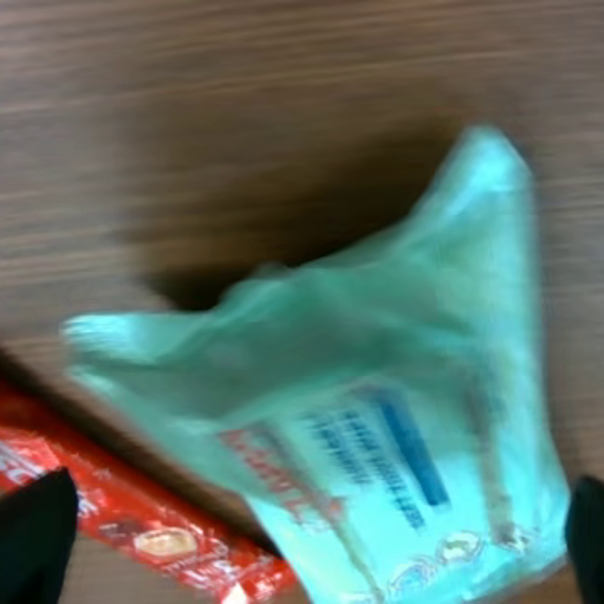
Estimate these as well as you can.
What is the fingertip distance to the packet at (x=339, y=393)? In cm, please. No need to be exact. Spell it out.
Two centimetres
